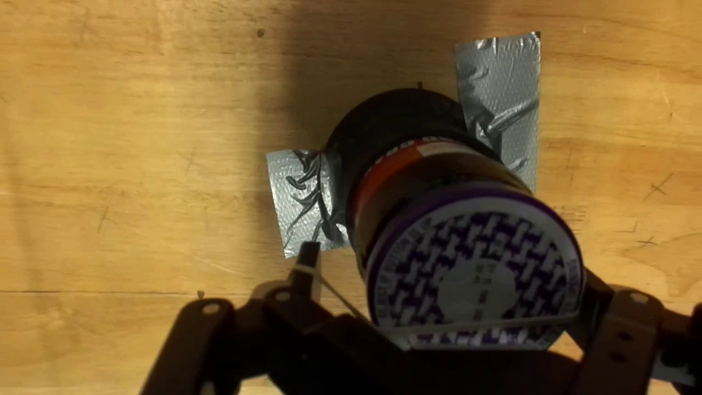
Question: Tell me the distance between the camera and the short tape strip located at <301, 206>. (in inches) Number only.
Answer: 9.7

Question: Please give distance of the surface at <432, 247> from the short tape strip located at <301, 206>. (in inches) Number only.
Answer: 5.5

Question: the depth at the longer tape strip located at <509, 104>? (in inches) Number only.
Answer: 9.2

